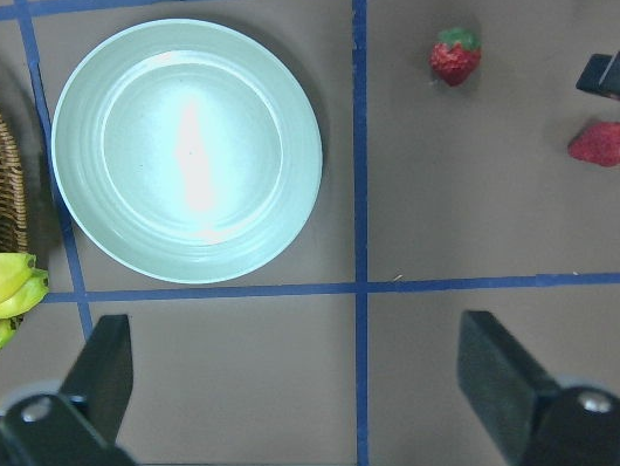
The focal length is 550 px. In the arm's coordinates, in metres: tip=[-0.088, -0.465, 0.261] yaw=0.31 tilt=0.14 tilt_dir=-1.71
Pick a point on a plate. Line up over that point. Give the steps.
Plate: at (187, 139)
Spot straight below the gripper: (298, 134)
Gap right in the image ≈ -0.082 m
Gap up in the image ≈ -0.005 m
Image right, in the arm's axes = (cos(yaw), sin(yaw)) = (cos(0.31), sin(0.31)) = (0.952, 0.305)
Image up, in the arm's axes = (-sin(yaw), cos(yaw)) = (-0.305, 0.952)
Move = gap right * image right + gap up * image up = -0.082 * (0.952, 0.305) + (-0.005) * (-0.305, 0.952) = (-0.077, -0.030) m
Target = tip + move = (-0.088, -0.465) + (-0.077, -0.030) = (-0.165, -0.495) m
Distance to move = sqrt((-0.077)^2 + (-0.030)^2) = 0.083 m
Lined up before moving (within 0.02 m)? 0.083 >= 0.02, so no
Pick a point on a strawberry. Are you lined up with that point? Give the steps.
Strawberry: at (454, 54)
Spot straight below the gripper: (298, 134)
Gap right in the image ≈ 0.102 m
Gap up in the image ≈ 0.055 m
Image right, in the arm's axes = (cos(yaw), sin(yaw)) = (cos(0.31), sin(0.31)) = (0.952, 0.305)
Image up, in the arm's axes = (-sin(yaw), cos(yaw)) = (-0.305, 0.952)
Move = gap right * image right + gap up * image up = 0.102 * (0.952, 0.305) + 0.055 * (-0.305, 0.952) = (0.080, 0.083) m
Target = tip + move = (-0.088, -0.465) + (0.080, 0.083) = (-0.008, -0.382) m
Distance to move = sqrt(0.080^2 + 0.083^2) = 0.115 m
Lined up (within 0.02 m)? 0.115 >= 0.02, so no
